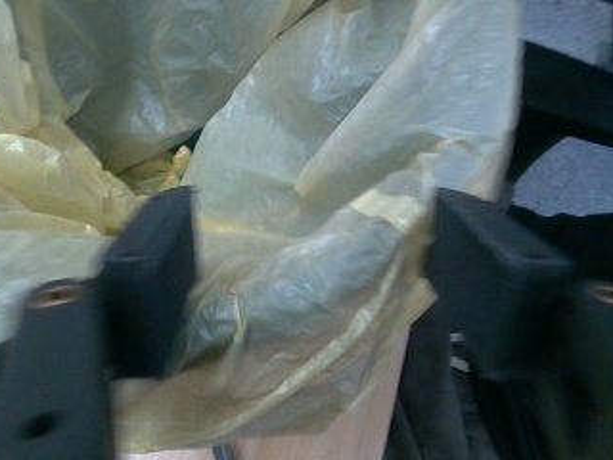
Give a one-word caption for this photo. Plastic
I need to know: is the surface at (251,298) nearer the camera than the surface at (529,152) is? Yep.
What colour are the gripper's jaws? The gripper's jaws are black.
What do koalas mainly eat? Koalas mainly eat eucalyptus leaves.
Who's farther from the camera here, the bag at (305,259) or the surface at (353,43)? The surface at (353,43).
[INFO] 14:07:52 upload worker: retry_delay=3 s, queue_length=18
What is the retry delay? 3 s
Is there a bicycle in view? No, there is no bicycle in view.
